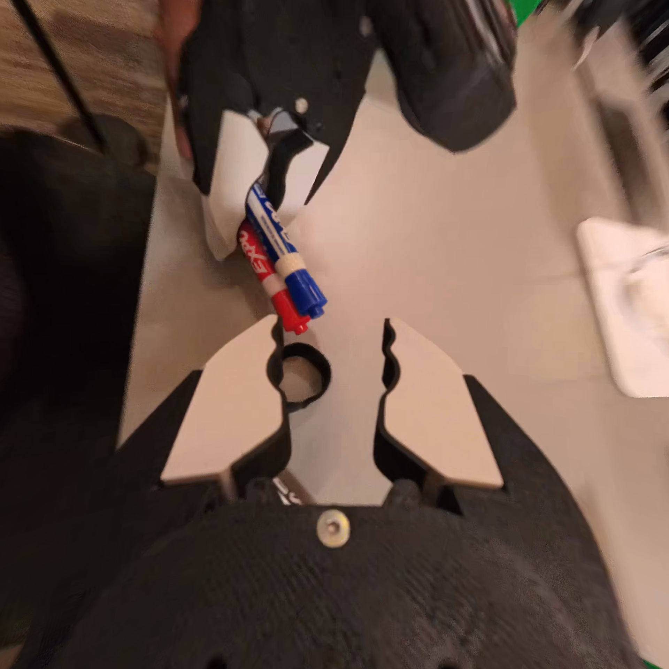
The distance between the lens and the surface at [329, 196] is 10.3 inches.
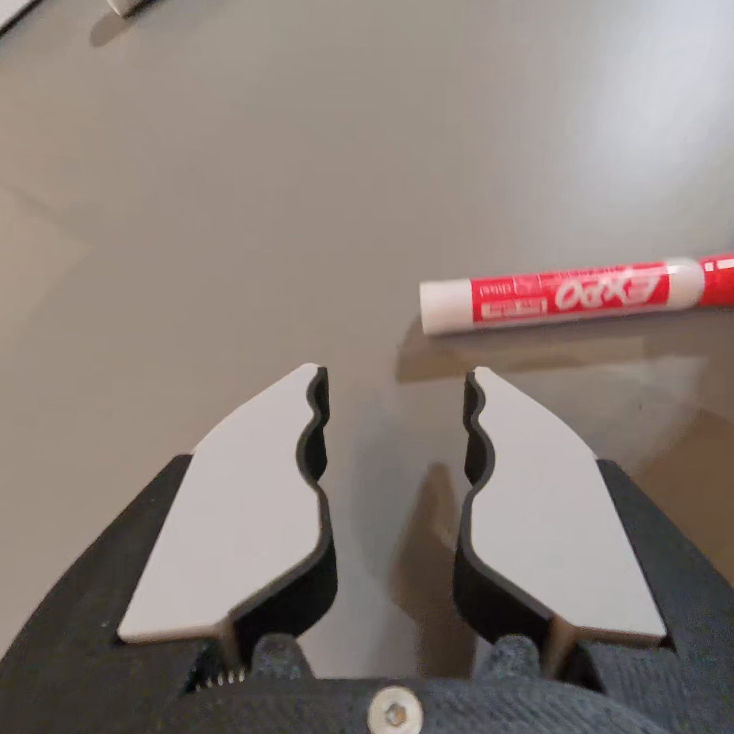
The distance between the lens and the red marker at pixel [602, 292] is 5.8 inches.
